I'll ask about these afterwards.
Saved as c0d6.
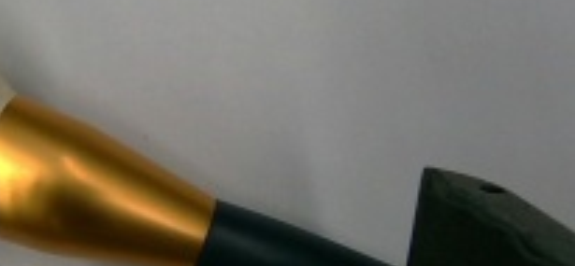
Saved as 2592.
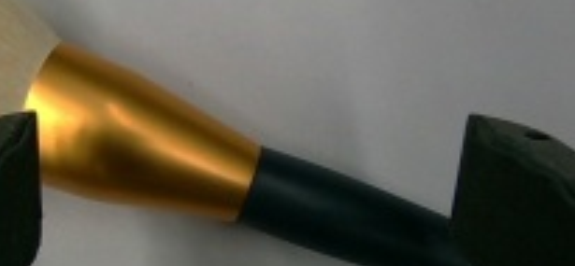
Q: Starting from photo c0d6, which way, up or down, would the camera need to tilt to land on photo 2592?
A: down
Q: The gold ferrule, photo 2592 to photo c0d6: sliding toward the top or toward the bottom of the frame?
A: toward the bottom
